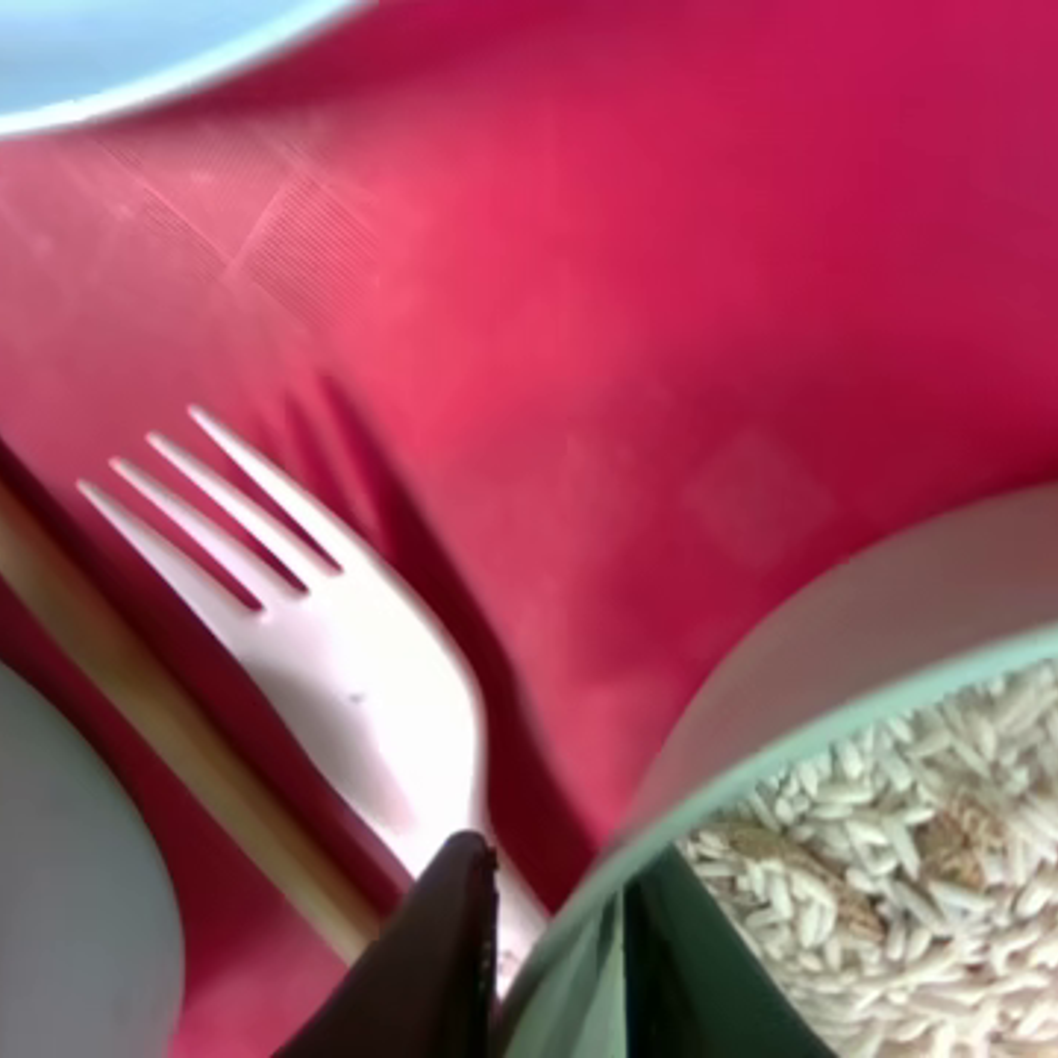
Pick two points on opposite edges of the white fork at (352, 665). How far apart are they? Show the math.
Real size ≈ 6.0 cm
Opposite edges: (158, 436), (487, 824)
Size in the image = √((487 − 158)² + (824 − 436)²) = 509 px
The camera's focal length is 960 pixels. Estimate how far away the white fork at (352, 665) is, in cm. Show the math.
Depth = focal length × real size ÷ size in the image = 960 × 6.0 ÷ 509 = 11.3 cm
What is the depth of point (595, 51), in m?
0.09
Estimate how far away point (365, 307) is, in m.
0.10
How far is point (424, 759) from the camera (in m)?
0.11
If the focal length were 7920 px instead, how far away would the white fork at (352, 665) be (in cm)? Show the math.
Depth = focal length × real size ÷ size in the image = 7920 × 6.0 ÷ 509 = 93.4 cm
